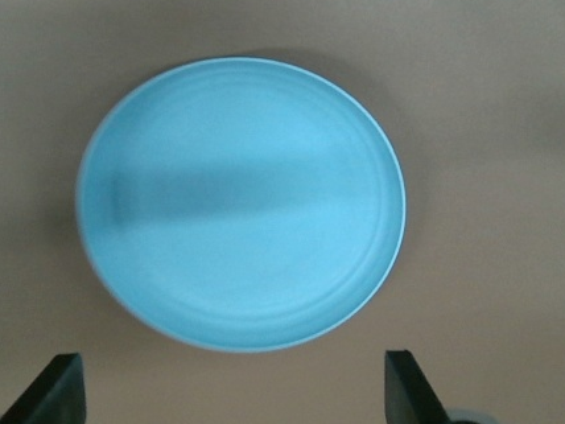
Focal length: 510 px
Locate the whole blue plate with one point. If something is missing from the image, reply "can't see it".
(239, 201)
Is the spot at (106, 414) more distant from the camera than 20 inches? Yes or no?
no
